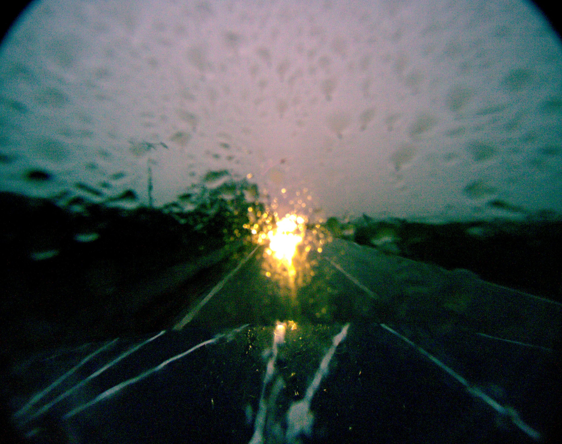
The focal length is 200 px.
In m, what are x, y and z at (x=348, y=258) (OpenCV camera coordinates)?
(3.06, 1.60, 9.09)

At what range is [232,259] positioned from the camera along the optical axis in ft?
33.2

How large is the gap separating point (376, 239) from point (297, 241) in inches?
635

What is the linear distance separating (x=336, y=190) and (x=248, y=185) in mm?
42541

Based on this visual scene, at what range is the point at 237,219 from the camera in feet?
118

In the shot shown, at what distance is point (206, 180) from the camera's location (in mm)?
30704

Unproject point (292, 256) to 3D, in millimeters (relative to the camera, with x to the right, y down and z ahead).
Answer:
(487, 1575, 9542)

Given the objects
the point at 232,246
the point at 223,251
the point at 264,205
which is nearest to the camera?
the point at 223,251

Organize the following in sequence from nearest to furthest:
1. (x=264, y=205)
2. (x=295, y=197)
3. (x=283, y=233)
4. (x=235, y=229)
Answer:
(x=295, y=197), (x=283, y=233), (x=235, y=229), (x=264, y=205)

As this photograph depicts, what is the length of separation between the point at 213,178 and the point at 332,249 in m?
23.1

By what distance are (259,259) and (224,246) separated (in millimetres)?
8585

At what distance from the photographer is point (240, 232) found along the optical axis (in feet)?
113

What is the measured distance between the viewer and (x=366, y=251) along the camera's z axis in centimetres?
1166

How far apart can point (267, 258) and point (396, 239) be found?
2473 cm

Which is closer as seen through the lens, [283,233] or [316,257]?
[316,257]

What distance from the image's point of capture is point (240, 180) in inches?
1583

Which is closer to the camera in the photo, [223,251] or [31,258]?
[31,258]

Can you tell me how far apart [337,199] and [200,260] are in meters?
10.2

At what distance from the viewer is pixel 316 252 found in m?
10.8

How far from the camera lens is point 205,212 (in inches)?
1222

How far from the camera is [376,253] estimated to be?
36.0ft

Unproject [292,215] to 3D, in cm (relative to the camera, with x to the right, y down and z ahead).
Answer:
(13, -11, 255)

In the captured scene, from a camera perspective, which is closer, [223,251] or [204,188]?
[223,251]
